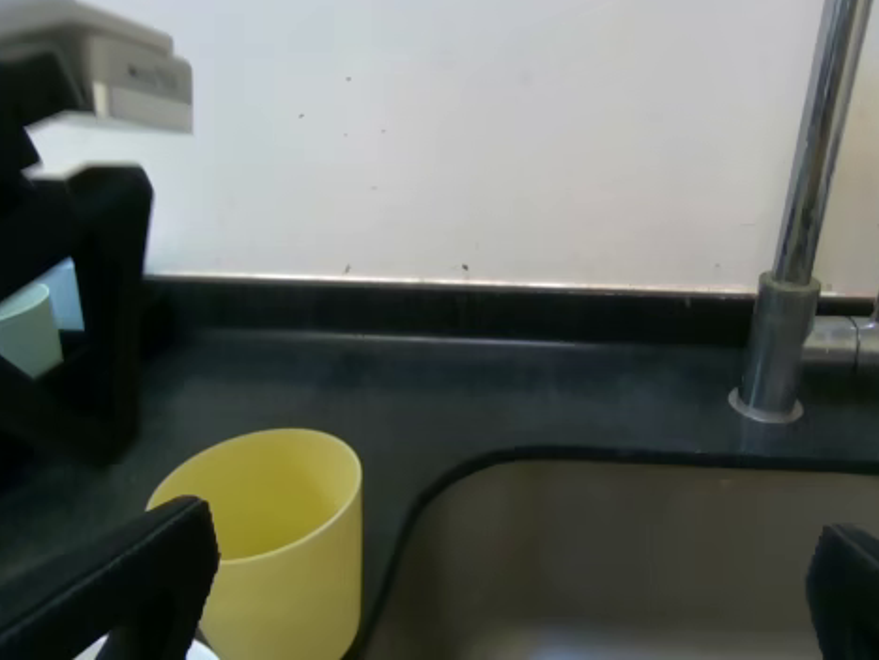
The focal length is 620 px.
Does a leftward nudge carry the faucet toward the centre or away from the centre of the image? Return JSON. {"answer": "toward the centre"}
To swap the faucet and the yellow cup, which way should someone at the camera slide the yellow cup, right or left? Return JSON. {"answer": "right"}
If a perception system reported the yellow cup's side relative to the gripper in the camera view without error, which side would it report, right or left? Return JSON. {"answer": "left"}
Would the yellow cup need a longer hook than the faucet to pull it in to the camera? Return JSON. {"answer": "no"}
